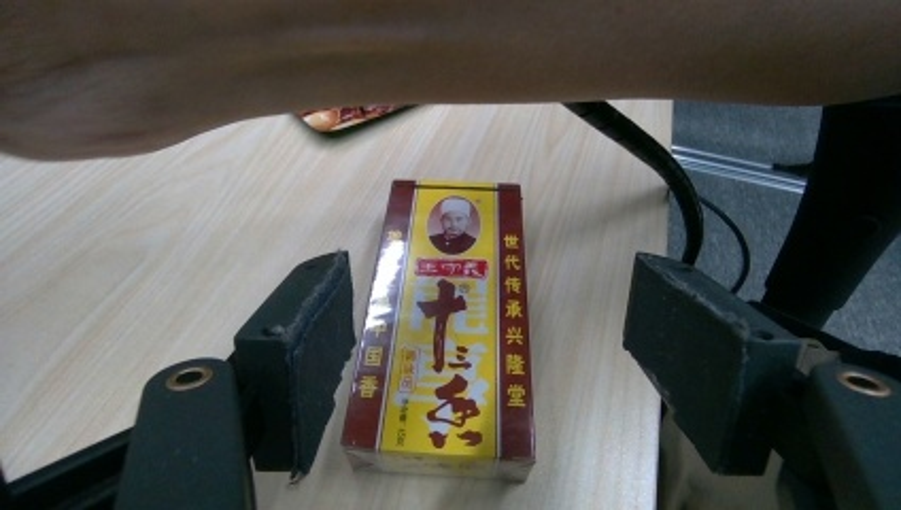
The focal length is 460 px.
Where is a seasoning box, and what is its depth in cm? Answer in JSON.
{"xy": [438, 406], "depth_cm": 14.4}
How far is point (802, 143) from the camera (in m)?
1.32
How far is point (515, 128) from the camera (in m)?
0.28
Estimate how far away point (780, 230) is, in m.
1.10
